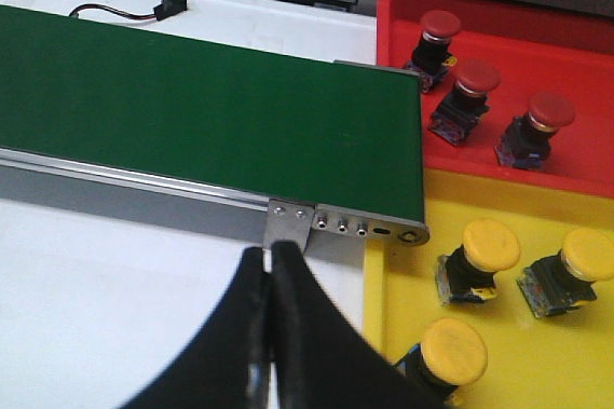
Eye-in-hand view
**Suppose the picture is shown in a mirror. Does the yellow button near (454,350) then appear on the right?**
no

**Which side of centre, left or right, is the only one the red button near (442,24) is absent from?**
left

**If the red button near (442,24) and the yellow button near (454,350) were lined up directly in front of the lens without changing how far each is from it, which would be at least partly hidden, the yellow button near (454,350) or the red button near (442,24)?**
the red button

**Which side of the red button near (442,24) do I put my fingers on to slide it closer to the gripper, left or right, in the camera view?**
right

